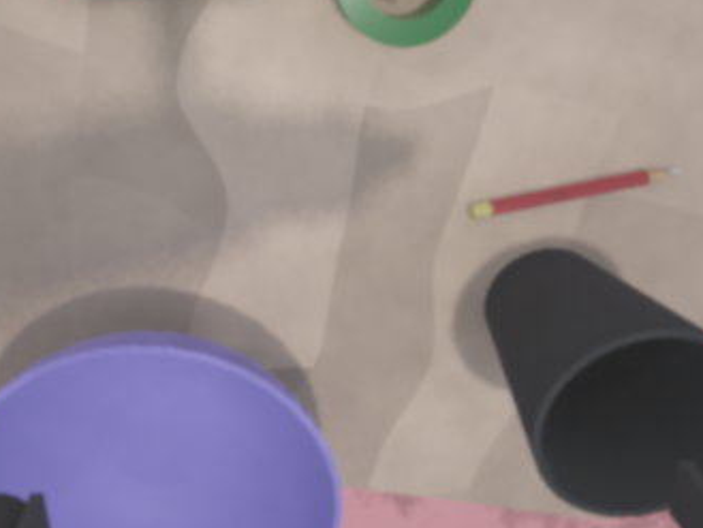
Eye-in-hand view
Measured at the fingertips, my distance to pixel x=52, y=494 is 27.9 cm.
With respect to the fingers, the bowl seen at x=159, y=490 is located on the left.
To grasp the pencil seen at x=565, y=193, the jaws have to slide right.
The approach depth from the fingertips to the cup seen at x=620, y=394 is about 17.0 cm.
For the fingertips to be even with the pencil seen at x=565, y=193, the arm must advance 20.3 cm.
